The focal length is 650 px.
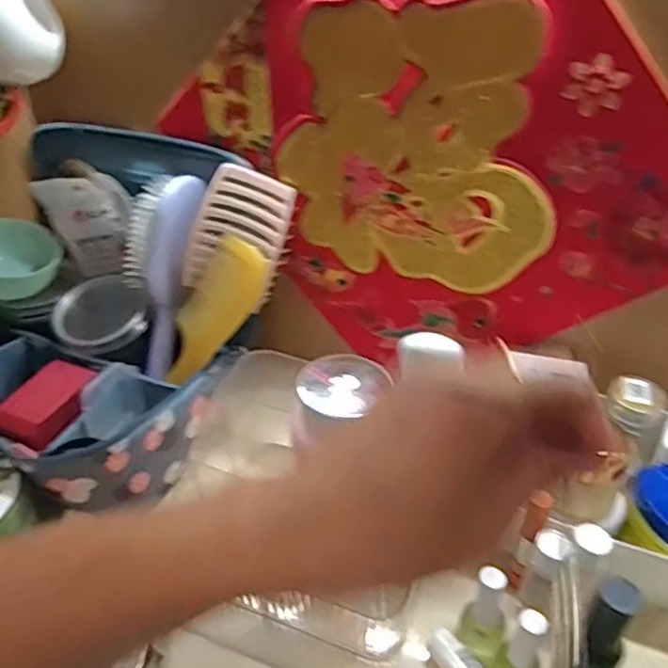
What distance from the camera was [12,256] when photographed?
0.60m

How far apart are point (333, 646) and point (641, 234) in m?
0.35

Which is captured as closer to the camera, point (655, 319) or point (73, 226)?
point (655, 319)

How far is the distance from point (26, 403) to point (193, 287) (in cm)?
15.8

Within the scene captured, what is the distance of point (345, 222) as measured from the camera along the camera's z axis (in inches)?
20.43

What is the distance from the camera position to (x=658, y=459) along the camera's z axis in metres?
0.47

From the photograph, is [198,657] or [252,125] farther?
[252,125]

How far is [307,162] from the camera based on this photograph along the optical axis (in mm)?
497

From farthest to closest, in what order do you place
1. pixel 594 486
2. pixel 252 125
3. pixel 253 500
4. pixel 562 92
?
pixel 252 125, pixel 594 486, pixel 562 92, pixel 253 500

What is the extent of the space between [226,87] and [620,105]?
0.29 m

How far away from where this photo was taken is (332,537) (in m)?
0.18

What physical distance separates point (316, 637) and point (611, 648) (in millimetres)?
190

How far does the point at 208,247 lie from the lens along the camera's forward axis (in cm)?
52.9

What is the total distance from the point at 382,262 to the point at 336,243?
45 mm

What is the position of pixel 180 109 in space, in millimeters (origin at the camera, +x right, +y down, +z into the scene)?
(-125, -182, 525)

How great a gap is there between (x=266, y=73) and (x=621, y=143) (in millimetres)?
254

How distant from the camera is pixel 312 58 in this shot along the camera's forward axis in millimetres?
445

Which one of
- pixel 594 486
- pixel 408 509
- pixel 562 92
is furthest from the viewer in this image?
pixel 594 486

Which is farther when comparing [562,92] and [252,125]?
[252,125]

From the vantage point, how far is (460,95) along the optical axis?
0.43m

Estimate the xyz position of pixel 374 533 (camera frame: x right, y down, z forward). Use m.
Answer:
(0.012, 0.057, 0.184)

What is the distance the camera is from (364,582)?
0.19 meters

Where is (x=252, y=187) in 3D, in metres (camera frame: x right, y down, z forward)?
(-0.064, -0.116, 0.511)
